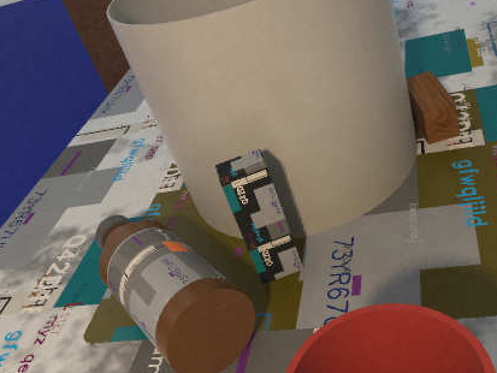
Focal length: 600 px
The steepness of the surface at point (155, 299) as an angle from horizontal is 31 degrees.
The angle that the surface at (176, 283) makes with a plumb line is 88 degrees.
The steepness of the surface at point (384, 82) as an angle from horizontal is 90 degrees.
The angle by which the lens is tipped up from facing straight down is 58 degrees.
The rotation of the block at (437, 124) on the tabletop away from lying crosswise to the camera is 88 degrees.
